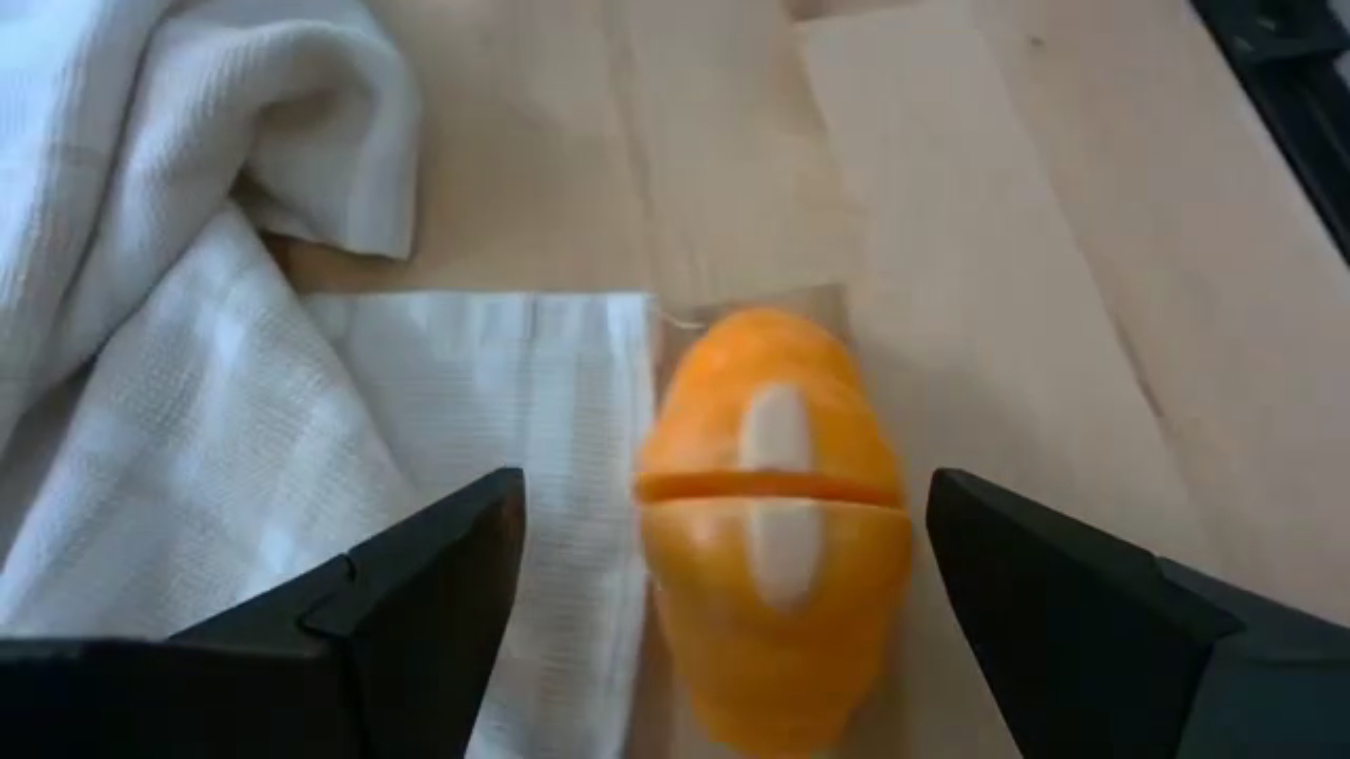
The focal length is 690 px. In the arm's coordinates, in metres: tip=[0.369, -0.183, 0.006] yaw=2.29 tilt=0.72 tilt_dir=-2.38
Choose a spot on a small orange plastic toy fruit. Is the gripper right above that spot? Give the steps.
Small orange plastic toy fruit: at (773, 532)
Where the gripper would land: (742, 505)
Offset right in the picture ≈ 0.003 m
Offset up in the picture ≈ -0.007 m
Picture right, in the arm's axes = (cos(yaw), sin(yaw)) = (cos(2.29), sin(2.29)) = (-0.659, 0.752)
Picture up, in the arm's axes = (-sin(yaw), cos(yaw)) = (-0.752, -0.659)
Move = offset right × picture right + offset up × picture up = 0.003 × (-0.659, 0.752) + (-0.007) × (-0.752, -0.659) = (0.003, 0.007) m
Target = tip + move = (0.369, -0.183) + (0.003, 0.007) = (0.372, -0.176) m
Distance to move = √(0.003² + 0.007²) = 0.008 m
Lined up (within 0.02 m)? 0.008 < 0.02, so yes
